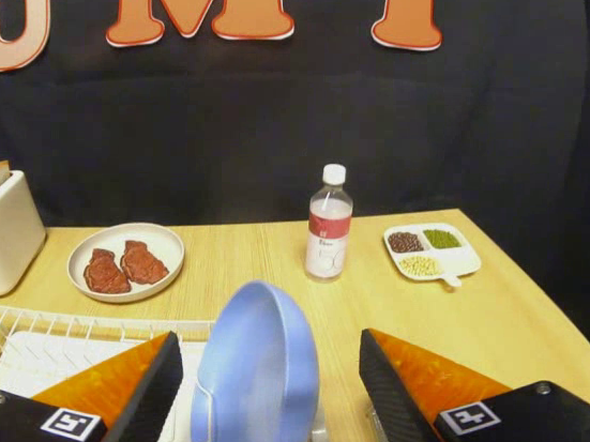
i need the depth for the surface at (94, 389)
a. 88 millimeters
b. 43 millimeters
a.
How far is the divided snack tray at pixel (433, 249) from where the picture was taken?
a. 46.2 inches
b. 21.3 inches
b.
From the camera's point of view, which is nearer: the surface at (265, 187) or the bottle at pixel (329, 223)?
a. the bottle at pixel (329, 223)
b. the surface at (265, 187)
a.
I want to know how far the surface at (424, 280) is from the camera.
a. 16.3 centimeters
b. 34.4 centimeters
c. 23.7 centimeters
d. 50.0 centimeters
d.
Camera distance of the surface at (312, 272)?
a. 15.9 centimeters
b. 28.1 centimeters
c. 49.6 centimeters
c.
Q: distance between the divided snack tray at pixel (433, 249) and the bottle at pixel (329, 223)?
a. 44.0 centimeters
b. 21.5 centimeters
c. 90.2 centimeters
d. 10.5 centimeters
b.
